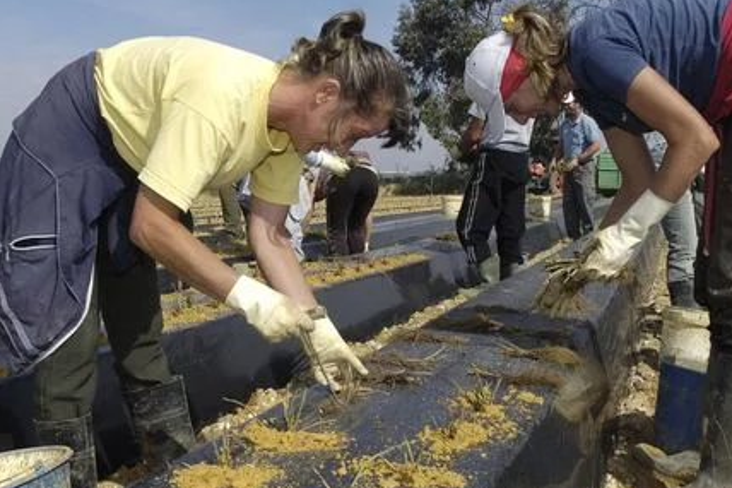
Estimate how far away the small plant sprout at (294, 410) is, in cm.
204.4
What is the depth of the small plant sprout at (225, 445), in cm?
179.7
